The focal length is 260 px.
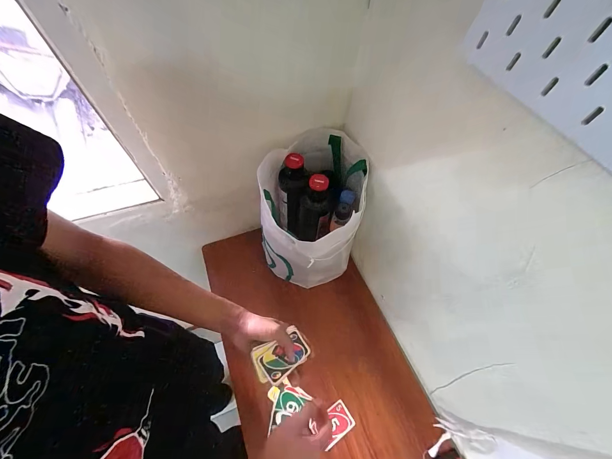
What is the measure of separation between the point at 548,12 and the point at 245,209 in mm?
619

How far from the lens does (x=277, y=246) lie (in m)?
0.544

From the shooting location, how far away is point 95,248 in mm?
354

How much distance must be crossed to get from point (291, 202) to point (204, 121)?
0.256 metres

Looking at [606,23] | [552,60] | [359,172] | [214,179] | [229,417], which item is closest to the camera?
[606,23]

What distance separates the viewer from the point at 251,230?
2.496 feet

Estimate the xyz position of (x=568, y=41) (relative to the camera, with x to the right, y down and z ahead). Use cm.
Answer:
(20.3, -14.5, 20.0)

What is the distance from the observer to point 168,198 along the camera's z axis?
1.871 ft

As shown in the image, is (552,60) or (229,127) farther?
(229,127)

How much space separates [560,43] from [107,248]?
0.534m

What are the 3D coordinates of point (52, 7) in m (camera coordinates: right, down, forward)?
(-0.274, -0.239, 0.279)

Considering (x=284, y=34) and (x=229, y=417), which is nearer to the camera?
(x=284, y=34)

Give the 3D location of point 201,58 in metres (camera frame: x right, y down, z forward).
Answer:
(-0.131, -0.213, 0.323)

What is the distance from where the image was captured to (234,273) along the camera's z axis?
0.775 m

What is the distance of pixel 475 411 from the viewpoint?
1.532 ft

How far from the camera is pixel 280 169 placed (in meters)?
0.570

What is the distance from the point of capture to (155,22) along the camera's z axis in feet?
0.948

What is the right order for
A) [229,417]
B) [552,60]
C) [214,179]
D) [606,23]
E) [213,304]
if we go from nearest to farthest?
[606,23], [552,60], [213,304], [214,179], [229,417]

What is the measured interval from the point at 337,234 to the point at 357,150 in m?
0.208

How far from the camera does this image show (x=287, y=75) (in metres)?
0.313

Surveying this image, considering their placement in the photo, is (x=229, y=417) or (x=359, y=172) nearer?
(x=359, y=172)

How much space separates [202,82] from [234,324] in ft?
1.262

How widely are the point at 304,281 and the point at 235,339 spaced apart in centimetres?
26.7
